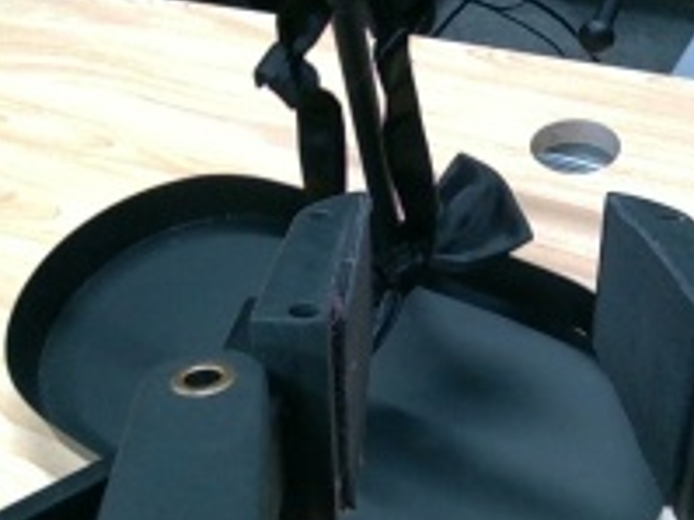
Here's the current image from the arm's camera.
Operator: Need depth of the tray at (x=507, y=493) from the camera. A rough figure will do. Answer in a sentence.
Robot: From where the picture was taken, the tray at (x=507, y=493) is about 0.28 m away.
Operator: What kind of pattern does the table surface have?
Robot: Light wood grain
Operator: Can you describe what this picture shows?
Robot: A gripper's dark jaws are over a shallow black tray with a thin upright rod and black ribbon tied in a bow, on a light wooden table.
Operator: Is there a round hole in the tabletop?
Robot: Yes, there is one.
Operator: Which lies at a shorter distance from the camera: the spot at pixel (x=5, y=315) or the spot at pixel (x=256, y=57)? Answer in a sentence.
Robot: From the camera's viewpoint, the closer of the spot at pixel (x=5, y=315) and the spot at pixel (x=256, y=57) is the spot at pixel (x=5, y=315).
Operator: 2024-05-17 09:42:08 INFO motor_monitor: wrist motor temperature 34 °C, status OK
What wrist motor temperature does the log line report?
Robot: The log line reports a wrist motor temperature of 34 °C.
